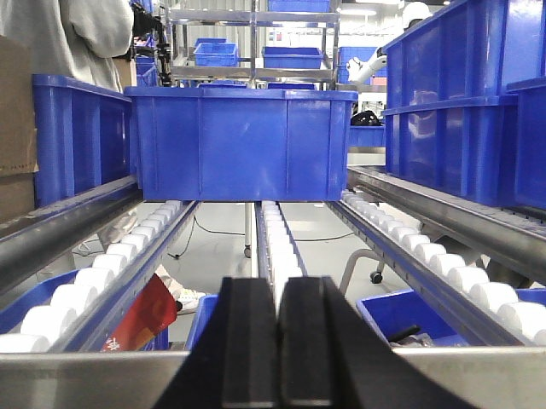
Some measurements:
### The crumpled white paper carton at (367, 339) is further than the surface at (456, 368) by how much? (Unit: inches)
I can't find the crumpled white paper carton in this picture.

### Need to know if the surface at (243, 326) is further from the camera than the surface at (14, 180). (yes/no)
No

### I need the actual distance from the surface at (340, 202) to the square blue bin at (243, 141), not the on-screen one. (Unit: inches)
Around 7.8 in

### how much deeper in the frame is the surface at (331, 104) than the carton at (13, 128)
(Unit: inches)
Around 7.2 in

